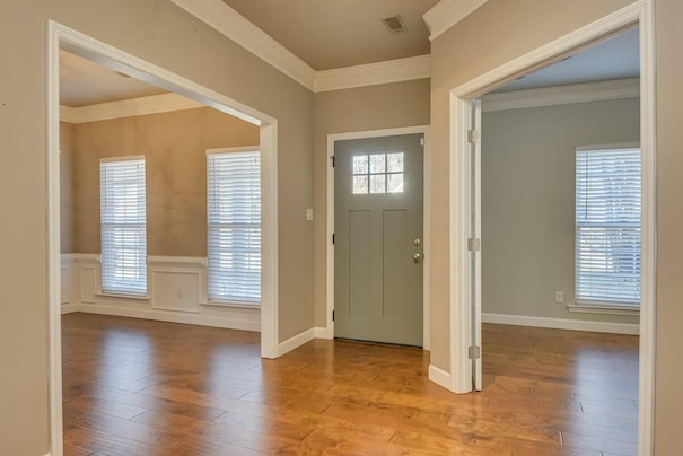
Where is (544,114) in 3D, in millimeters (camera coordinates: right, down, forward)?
(2401, -1341, 4852)

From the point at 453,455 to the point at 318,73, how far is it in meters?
3.72

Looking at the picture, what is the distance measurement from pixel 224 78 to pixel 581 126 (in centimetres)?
395

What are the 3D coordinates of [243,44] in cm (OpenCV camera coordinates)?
(-81, -151, 339)

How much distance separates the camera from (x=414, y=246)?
4073 mm

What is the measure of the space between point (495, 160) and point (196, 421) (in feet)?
14.1

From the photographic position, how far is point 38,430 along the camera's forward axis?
192 cm

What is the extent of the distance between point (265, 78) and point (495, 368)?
3238 millimetres

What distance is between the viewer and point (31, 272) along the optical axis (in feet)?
6.24

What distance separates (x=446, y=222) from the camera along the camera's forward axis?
3.06m

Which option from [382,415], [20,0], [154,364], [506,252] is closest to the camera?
[20,0]

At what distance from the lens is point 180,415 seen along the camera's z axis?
8.71 ft

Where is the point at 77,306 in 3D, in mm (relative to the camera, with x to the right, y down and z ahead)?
(-3797, 1127, 5947)

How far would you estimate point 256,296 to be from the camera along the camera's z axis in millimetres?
4795

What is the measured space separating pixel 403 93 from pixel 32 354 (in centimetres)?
359

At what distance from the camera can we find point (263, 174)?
3.82 m

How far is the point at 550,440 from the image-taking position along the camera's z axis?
7.59 feet

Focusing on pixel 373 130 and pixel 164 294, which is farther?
pixel 164 294

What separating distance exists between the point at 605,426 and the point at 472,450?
0.95 meters

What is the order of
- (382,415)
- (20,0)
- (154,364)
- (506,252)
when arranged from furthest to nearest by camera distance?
1. (506,252)
2. (154,364)
3. (382,415)
4. (20,0)

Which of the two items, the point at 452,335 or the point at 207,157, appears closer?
the point at 452,335

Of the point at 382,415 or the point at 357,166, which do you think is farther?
the point at 357,166

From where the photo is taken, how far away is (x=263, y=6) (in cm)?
308
